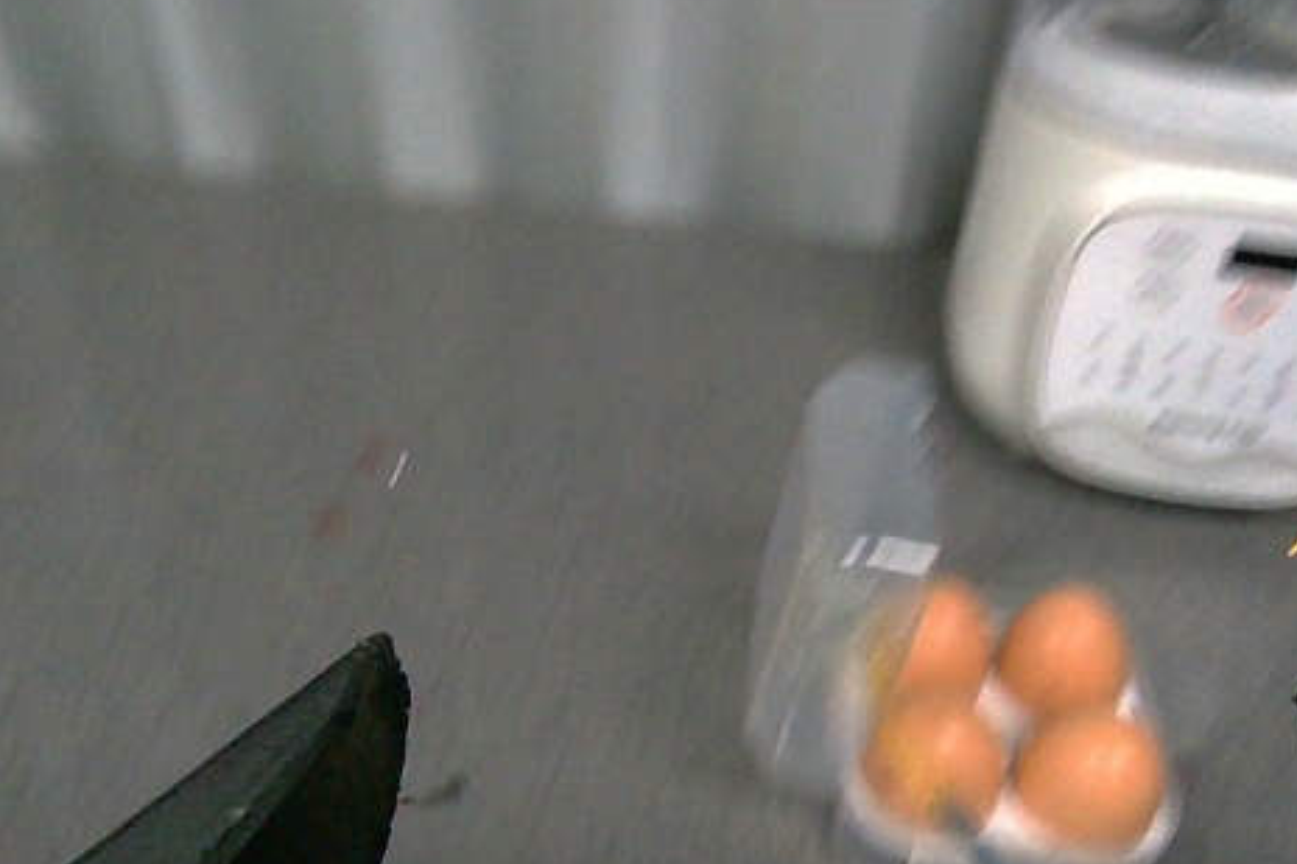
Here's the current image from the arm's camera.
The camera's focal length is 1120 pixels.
[request] open gripper how much for the egg @ (1094, 767)? A rough figure will do.
[reply] approx. 41 mm
[request] Find the distance between the egg @ (1094, 767) and the camera. A rough figure will do.
[reply] approx. 309 mm
